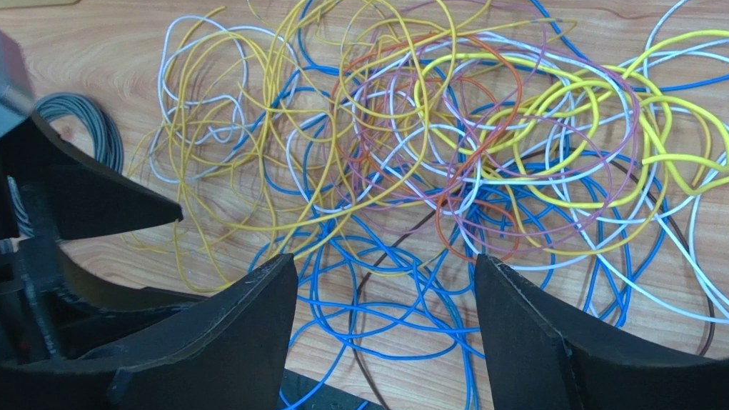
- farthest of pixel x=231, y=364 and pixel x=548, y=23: pixel x=548, y=23
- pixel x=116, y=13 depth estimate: 39.6 cm
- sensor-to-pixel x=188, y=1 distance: 36.9 cm
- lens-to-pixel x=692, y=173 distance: 22.5 cm
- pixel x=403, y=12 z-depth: 30.0 cm
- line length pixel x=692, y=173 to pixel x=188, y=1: 36.6 cm
